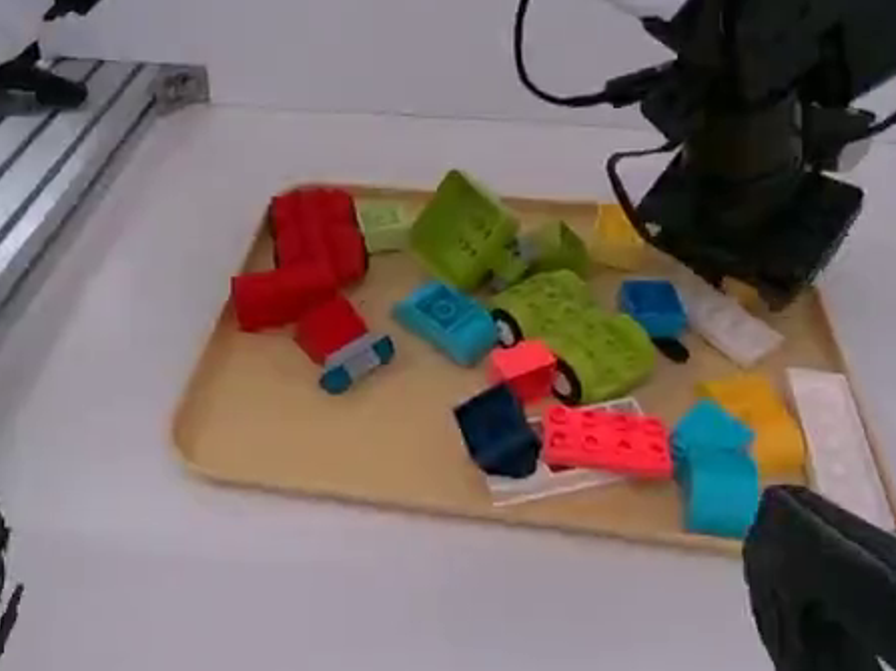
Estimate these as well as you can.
Question: Is a knobbly red brick visible?
Answer: yes

Question: Point to a long white brick.
Answer: [842, 447]

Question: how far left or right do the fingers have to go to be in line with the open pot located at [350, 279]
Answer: I don't see the open pot anywhere in the frame.

